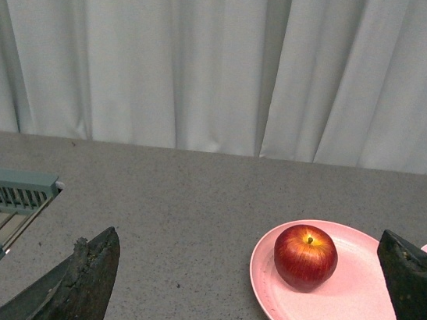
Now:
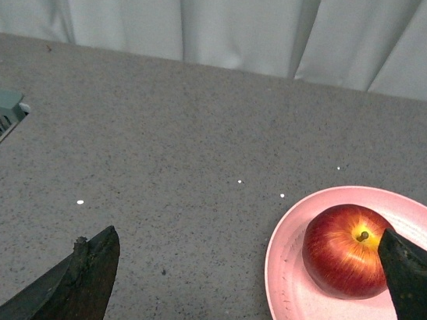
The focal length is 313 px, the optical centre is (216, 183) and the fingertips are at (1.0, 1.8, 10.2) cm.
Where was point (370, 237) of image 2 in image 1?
[314, 241]
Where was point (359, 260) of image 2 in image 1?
[307, 254]
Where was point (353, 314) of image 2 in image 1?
[314, 301]
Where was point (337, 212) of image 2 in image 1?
[292, 228]
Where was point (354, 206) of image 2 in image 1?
[303, 225]
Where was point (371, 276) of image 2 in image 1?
[317, 263]
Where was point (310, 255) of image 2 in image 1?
[278, 257]
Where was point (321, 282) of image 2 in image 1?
[288, 277]
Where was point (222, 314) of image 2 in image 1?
[223, 309]
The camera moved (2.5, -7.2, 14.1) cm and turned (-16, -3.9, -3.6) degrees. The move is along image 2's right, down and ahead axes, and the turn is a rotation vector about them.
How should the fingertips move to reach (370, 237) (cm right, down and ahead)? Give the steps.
Same point in image 1: (314, 241)
Lens distortion: small
Without the rotation = (314, 241) rotated by (16, 3.9, 3.6) degrees = (335, 160)
Parallax in y = 160 − 237 = -77 px
Pixels from centre = 160 − 183 = -23 px
Depth = (focal length × move down − pixels from centre × move ahead) / parallax = (313 × (-7.2) − (-23) × 14.1) / (-77) = (-2253.6 − (-324.3)) / (-77) = -1929.3 / (-77) = 25.1 cm
Right of the camera = (x − centre x) × depth / focal length = (370 − 216) × 25.1 / 313 = 12.3 cm
Down from the camera = (y − centre y) × depth / focal length = (237 − 183) × 25.1 / 313 = 4.3 cm
From the fingertips = (right, down, depth) − fingertips = (12.3, 4.3, 25.1) − (1.0, 1.8, 10.2) = (11.3, 2.5, 14.9) cm
Between the fingers? no
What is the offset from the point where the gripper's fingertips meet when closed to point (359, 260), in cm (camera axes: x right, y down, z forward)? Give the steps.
Same point in image 1: (307, 254)
Lens distortion: small
Without the rotation = (307, 254) rotated by (16, 3.9, 3.6) degrees = (326, 172)
Parallax in y = 172 − 260 = -88 px
Pixels from centre = 172 − 183 = -11 px
Depth = (focal length × move down − pixels from centre × move ahead) / parallax = (313 × (-7.2) − (-11) × 14.1) / (-88) = (-2253.6 − (-155.1)) / (-88) = -2098.5 / (-88) = 23.8 cm
Right of the camera = (x − centre x) × depth / focal length = (359 − 216) × 23.8 / 313 = 10.9 cm
Down from the camera = (y − centre y) × depth / focal length = (260 − 183) × 23.8 / 313 = 5.9 cm
From the fingertips = (right, down, depth) − fingertips = (10.9, 5.9, 23.8) − (1.0, 1.8, 10.2) = (9.9, 4.1, 13.6) cm
Between the fingers? no
